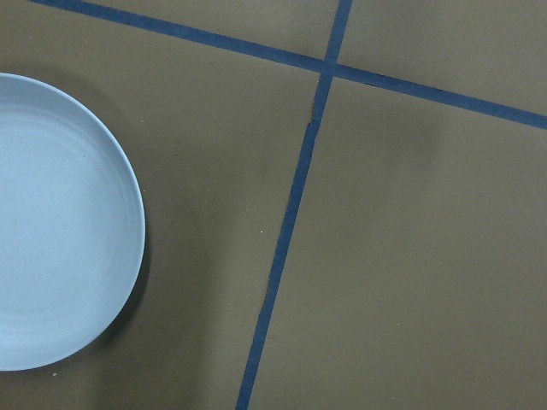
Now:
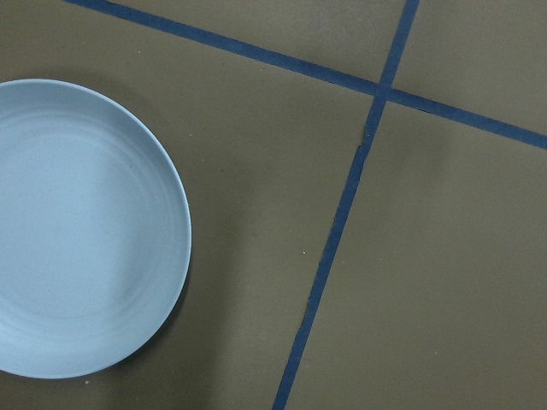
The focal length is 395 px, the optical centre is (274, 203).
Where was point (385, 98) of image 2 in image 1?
[331, 74]
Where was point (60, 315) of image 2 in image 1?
[23, 307]
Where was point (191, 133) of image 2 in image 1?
[142, 120]
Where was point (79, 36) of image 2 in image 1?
[27, 30]
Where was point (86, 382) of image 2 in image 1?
[54, 374]
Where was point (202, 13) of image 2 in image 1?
[146, 0]
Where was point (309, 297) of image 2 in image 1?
[270, 276]
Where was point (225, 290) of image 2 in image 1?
[186, 274]
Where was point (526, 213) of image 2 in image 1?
[477, 180]
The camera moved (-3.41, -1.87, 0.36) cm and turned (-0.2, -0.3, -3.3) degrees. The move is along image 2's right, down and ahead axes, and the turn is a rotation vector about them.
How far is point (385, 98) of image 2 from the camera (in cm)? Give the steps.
Match in image 1: (331, 74)
Lens distortion: small
With the camera's turn undone = (331, 74) rotated by (0.2, 0.3, 3.3) degrees = (341, 76)
Parallax in x = 341 - 385 = -44 px
Pixels from centre = 341 - 274 = 67 px
Depth = (focal length * move right - pixels from centre * move ahead) / parallax = (395 * (-3.41) - 67 * 0.36) / (-44) = (-1346.95 - 24.12) / (-44) = -1371.07 / (-44) = 31.2 cm
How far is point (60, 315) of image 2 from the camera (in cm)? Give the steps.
Match in image 1: (23, 307)
Lens distortion: small
With the camera's turn undone = (23, 307) rotated by (0.2, 0.3, 3.3) degrees = (21, 291)
Parallax in x = 21 - 60 = -39 px
Pixels from centre = 21 - 274 = -253 px
Depth = (focal length * move right - pixels from centre * move ahead) / parallax = (395 * (-3.41) - (-253) * 0.36) / (-39) = (-1346.95 - (-91.08)) / (-39) = -1255.87 / (-39) = 32.2 cm
